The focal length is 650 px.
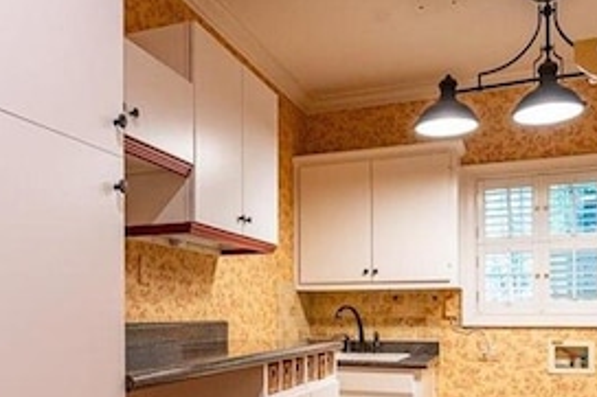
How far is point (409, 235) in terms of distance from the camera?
4.01 metres

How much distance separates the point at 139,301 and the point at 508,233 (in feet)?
8.55

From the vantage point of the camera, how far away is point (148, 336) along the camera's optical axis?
2449 millimetres

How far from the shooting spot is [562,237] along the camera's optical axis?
4.13 meters

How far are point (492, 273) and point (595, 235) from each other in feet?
2.00

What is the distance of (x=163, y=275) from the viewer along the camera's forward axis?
2.69 m

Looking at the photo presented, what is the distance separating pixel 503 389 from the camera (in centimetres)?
401

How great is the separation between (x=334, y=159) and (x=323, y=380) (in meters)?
1.80

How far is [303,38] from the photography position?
365 centimetres

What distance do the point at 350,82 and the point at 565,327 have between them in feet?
6.56

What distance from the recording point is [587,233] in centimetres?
409

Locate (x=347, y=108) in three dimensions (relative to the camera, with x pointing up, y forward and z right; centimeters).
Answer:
(57, 460, 31)

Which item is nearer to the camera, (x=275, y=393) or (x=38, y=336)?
(x=38, y=336)

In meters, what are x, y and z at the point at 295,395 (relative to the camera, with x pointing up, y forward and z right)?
(-0.73, 2.34, -0.01)

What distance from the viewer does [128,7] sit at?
2561 millimetres

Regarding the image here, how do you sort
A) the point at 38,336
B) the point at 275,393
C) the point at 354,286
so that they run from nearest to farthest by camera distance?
the point at 38,336 → the point at 275,393 → the point at 354,286

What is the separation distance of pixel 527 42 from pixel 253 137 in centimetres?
173

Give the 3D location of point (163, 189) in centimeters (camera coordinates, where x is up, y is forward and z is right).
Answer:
(2, 228, -48)

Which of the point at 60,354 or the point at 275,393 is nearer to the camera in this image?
the point at 60,354

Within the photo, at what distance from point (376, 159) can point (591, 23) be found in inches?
50.9

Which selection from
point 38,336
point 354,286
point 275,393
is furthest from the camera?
point 354,286

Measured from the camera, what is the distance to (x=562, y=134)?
4194mm

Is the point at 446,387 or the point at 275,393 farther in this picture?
the point at 446,387
